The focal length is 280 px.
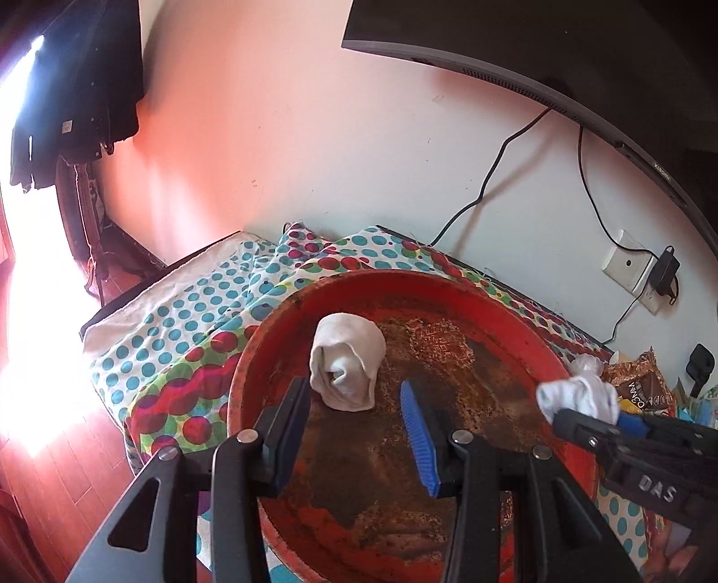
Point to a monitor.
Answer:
[583, 67]

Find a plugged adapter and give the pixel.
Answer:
(664,268)

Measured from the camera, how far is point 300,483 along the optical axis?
0.495ft

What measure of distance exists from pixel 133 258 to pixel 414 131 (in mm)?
1411

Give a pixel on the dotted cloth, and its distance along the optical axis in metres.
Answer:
(179, 323), 0.402 metres

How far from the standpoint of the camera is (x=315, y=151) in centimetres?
47.5

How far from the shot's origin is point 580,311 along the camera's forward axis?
37.7cm

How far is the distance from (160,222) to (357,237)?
972 millimetres

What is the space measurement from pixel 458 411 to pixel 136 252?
5.185 feet

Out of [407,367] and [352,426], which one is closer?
[352,426]

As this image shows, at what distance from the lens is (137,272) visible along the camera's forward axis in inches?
39.81

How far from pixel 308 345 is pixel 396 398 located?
0.290 feet

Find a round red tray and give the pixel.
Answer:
(515, 323)

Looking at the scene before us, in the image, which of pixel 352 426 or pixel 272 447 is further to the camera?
pixel 352 426

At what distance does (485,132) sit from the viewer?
0.326 meters

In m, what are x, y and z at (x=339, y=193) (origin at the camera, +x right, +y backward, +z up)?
(-0.029, -0.502, 0.225)

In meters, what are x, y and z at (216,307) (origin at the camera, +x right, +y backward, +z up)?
(-0.247, -0.451, 0.004)

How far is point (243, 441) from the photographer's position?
0.071 meters

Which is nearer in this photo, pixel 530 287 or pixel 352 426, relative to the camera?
pixel 352 426

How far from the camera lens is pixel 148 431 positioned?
0.144m

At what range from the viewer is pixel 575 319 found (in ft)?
1.271
